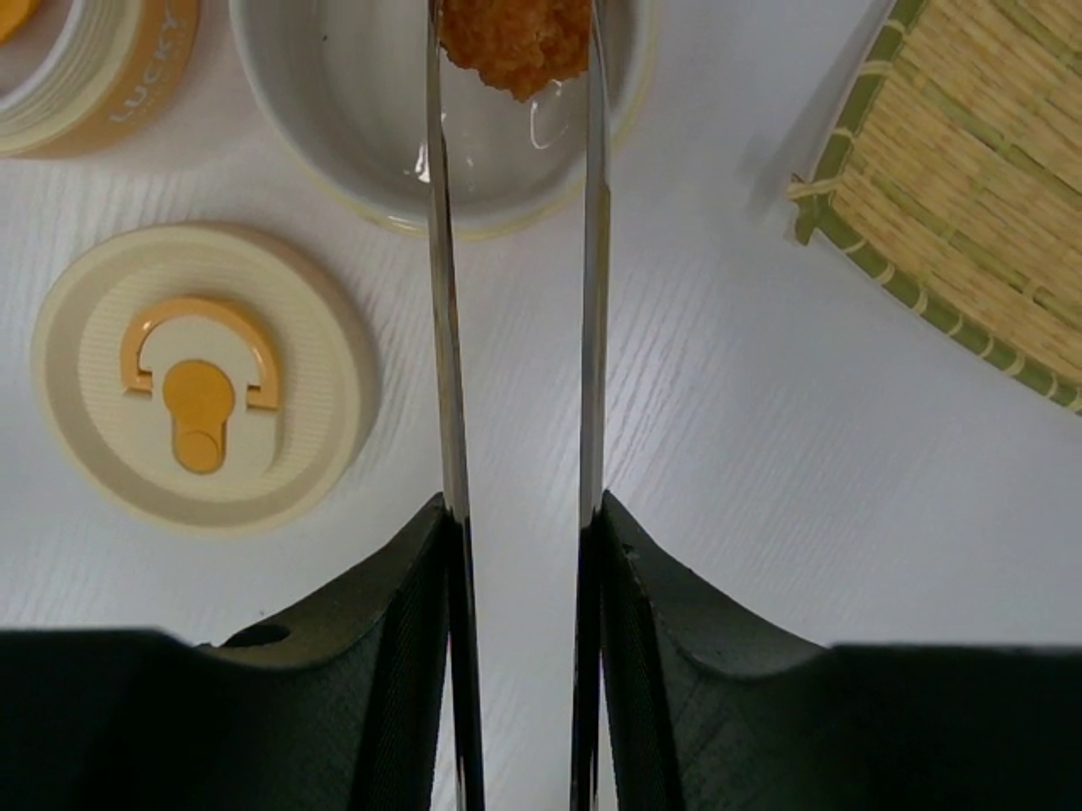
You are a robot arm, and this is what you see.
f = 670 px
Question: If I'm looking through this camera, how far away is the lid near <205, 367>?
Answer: 23.3 cm

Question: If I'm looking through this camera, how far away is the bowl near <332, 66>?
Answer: 20.7 cm

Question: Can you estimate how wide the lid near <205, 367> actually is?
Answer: 11.5 cm

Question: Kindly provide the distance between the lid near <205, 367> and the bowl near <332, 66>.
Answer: 11.0 cm

